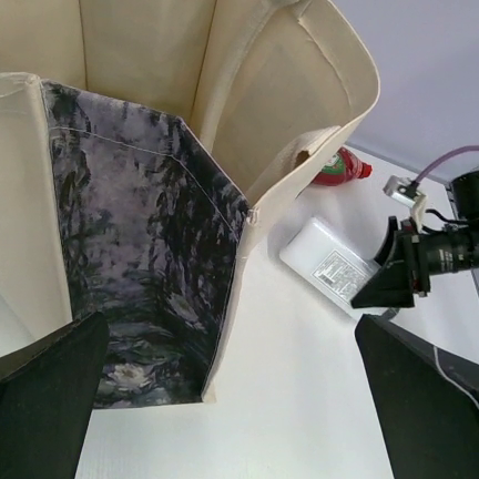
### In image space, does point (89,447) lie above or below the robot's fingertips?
Below

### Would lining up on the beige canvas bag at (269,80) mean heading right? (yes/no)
Yes

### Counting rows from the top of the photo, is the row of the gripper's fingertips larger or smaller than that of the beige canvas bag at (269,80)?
Larger

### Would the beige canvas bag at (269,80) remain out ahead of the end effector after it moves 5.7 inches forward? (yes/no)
Yes

